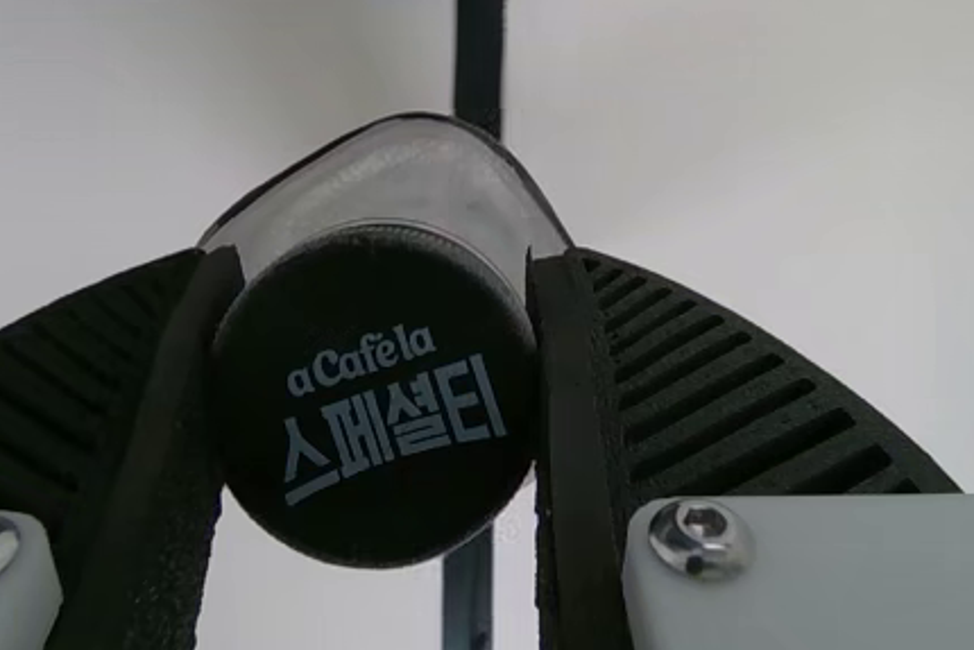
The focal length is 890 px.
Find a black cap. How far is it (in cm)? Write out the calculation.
Pixel: (374, 377)
Endpoints: (374, 227), (374, 565)
Size in pixels = 565 - 227 = 338 px
Physical size ≈ 3.9 cm
Distance = focal length · physical size / size in pixels = 890 · 3.9 / 338 = 10.3 cm
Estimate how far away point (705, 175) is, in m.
0.334
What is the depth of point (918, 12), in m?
0.344
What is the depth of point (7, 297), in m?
0.317
